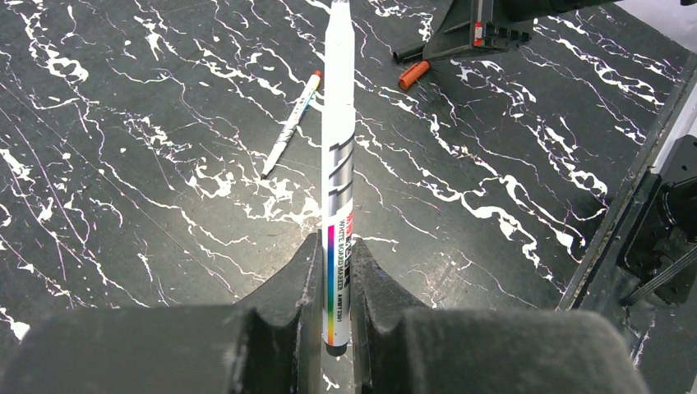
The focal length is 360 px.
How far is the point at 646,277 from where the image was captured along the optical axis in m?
0.348

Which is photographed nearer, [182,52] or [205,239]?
[205,239]

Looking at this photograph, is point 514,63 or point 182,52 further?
point 514,63

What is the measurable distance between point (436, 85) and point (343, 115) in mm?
332

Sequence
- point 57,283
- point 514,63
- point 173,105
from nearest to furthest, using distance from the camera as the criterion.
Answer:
point 57,283, point 173,105, point 514,63

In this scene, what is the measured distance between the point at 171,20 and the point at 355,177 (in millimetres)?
269

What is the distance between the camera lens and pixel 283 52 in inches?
15.30

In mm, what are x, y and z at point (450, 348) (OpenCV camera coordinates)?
(10, 13, 31)

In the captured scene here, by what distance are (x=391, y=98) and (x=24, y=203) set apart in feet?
1.180

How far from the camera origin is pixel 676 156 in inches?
15.80

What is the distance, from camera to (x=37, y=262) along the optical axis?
293mm

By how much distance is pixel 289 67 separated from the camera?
0.383 m

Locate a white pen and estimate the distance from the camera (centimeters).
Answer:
(339,123), 10.1 centimeters

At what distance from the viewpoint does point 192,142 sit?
1.126ft

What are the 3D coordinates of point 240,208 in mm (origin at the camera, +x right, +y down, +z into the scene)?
(-94, 8, 328)

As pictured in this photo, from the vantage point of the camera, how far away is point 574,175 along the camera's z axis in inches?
15.01

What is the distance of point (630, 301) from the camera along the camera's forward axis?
34.2 centimetres

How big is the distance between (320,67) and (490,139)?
7.89 inches
